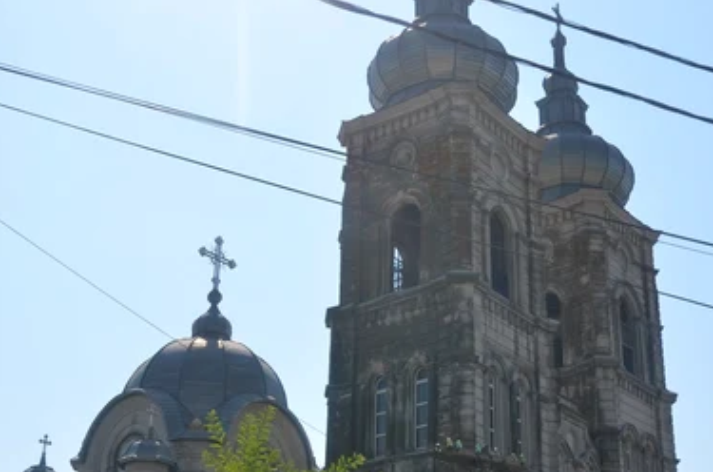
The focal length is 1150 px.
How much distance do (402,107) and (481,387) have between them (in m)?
9.50

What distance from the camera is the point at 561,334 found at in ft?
138

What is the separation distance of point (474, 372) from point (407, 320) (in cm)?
304

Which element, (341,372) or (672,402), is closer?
(341,372)

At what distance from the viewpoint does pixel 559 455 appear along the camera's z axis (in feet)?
116

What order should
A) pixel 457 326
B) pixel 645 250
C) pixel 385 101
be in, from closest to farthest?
pixel 457 326, pixel 385 101, pixel 645 250

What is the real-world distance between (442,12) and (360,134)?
16.4 ft

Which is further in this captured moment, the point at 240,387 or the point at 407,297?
the point at 240,387

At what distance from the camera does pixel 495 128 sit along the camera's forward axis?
36068mm

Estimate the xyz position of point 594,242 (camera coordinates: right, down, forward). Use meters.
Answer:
(8.76, 0.25, 42.53)

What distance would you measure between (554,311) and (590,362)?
2.77 meters

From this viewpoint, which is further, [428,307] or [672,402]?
[672,402]

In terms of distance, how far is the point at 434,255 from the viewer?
3327cm

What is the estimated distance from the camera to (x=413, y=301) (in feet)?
109

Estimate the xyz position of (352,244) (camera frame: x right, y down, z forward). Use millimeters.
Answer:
(-114, 269, 35669)

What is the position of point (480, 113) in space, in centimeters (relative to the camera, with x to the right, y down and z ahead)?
(375, -371, 3524)

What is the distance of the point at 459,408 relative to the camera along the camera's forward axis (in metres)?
30.5

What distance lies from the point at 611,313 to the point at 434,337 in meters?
11.7

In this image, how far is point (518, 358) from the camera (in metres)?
33.7

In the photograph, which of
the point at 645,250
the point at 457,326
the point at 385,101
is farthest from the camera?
the point at 645,250

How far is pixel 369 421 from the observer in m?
33.0

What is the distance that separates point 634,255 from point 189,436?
18280mm

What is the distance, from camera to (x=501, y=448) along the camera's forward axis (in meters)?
31.8
